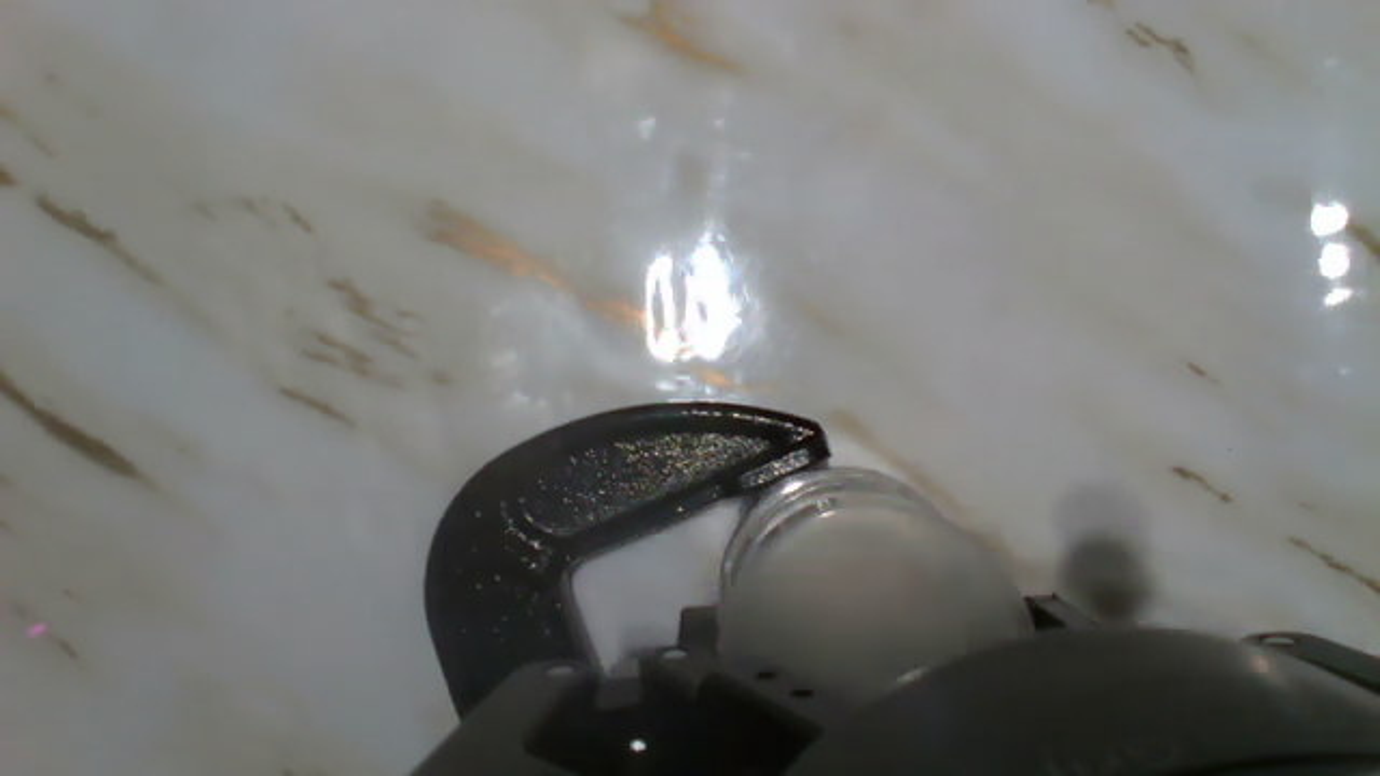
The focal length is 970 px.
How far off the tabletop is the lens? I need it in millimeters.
324mm
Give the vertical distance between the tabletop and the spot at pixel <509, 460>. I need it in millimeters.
15mm
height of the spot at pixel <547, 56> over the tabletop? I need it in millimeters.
0mm
